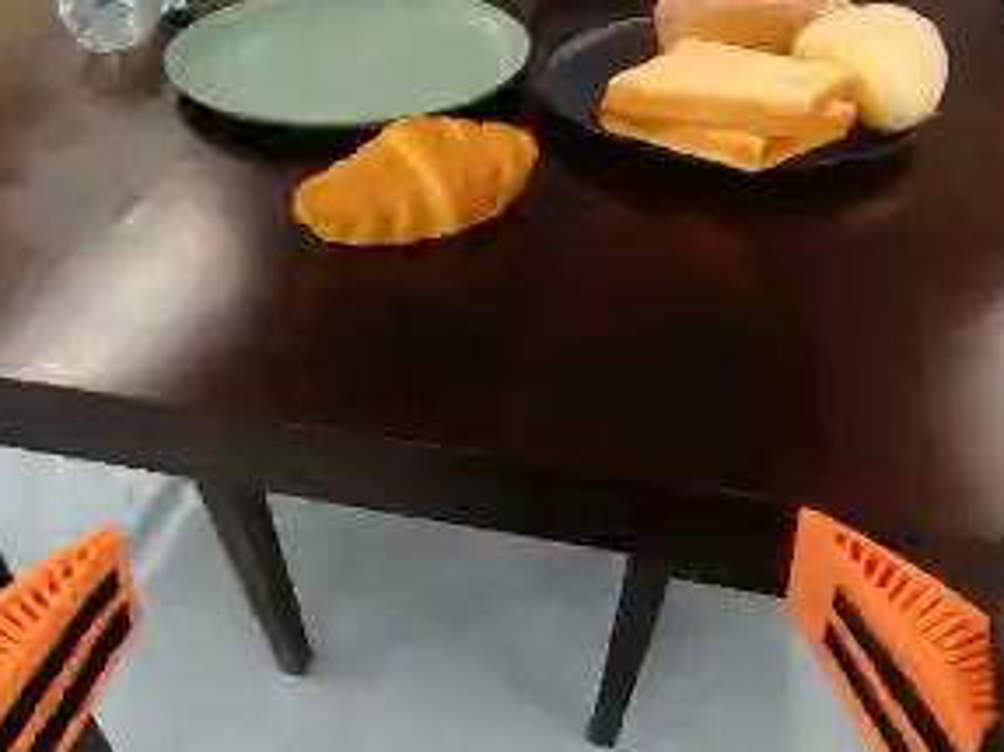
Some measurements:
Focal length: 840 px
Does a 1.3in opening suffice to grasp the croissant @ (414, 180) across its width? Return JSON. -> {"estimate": false}
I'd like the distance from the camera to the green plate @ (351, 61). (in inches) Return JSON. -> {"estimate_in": 23.8}
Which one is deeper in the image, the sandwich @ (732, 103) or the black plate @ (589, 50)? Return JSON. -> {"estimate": "black plate"}
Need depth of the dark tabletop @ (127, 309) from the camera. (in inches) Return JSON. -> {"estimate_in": 15.4}
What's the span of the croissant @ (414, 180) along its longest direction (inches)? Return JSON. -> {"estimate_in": 4.7}
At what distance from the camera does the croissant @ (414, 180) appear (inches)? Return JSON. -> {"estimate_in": 16.6}
